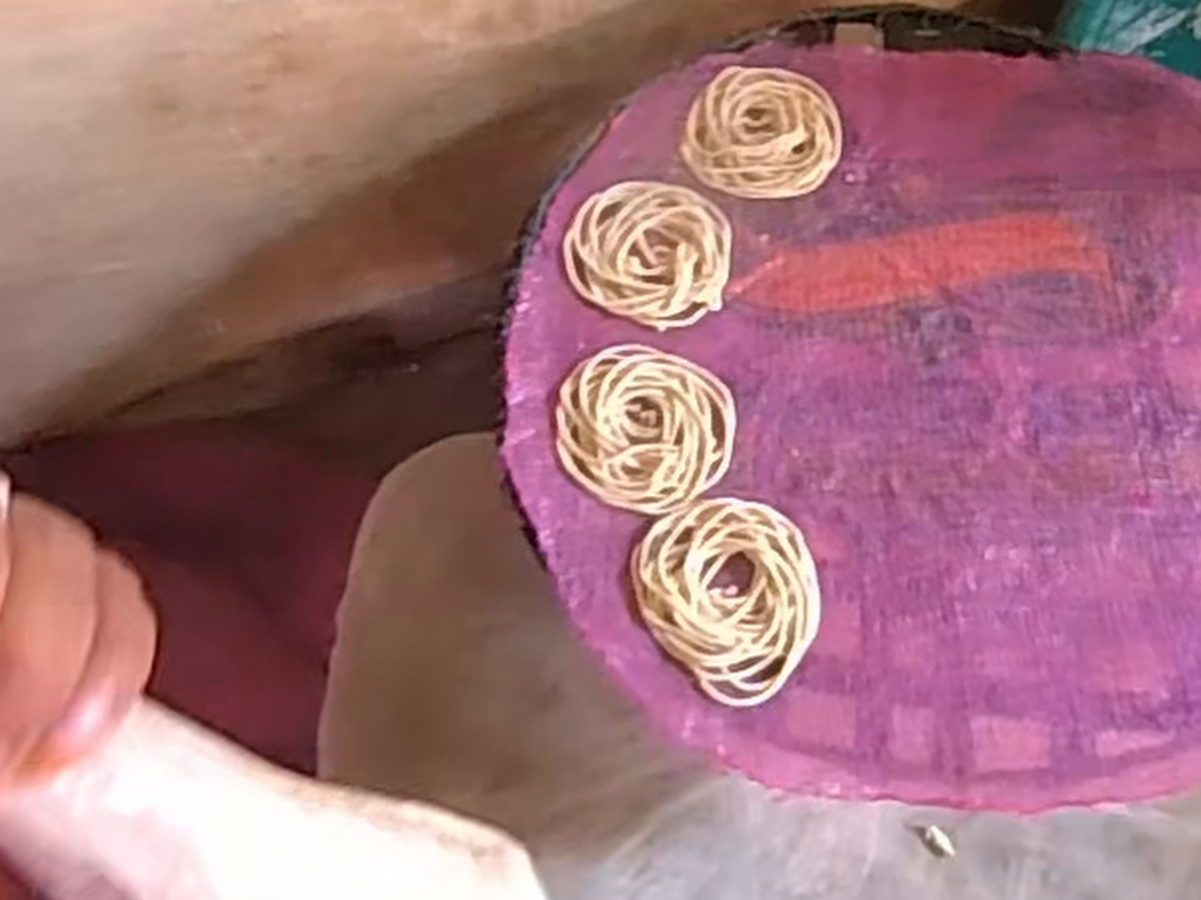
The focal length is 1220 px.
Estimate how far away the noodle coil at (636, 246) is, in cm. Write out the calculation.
Edges: (561, 250), (731, 250)
Physical size ≈ 7.5 cm
Size in the image = 731 − 561 = 170 px
Distance from the camera = focal length × physical size ÷ size in the image = 1220 × 7.5 ÷ 170 = 53.8 cm
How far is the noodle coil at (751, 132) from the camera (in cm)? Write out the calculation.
Edges: (681, 139), (843, 138)
Physical size ≈ 7.7 cm
Size in the image = √((843 − 681)² + (139 − 138)²) = 162 px
Distance from the camera = focal length × physical size ÷ size in the image = 1220 × 7.7 ÷ 162 = 58.0 cm
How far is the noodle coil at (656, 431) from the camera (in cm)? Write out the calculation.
Edges: (554, 430), (735, 430)
Physical size ≈ 7.3 cm
Size in the image = 735 − 554 = 181 px
Distance from the camera = focal length × physical size ÷ size in the image = 1220 × 7.3 ÷ 181 = 49.2 cm
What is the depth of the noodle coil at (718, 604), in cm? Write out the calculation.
Edges: (725, 497), (725, 706)
Physical size ≈ 7.8 cm
Size in the image = 706 − 497 = 209 px
Distance from the camera = focal length × physical size ÷ size in the image = 1220 × 7.8 ÷ 209 = 45.5 cm
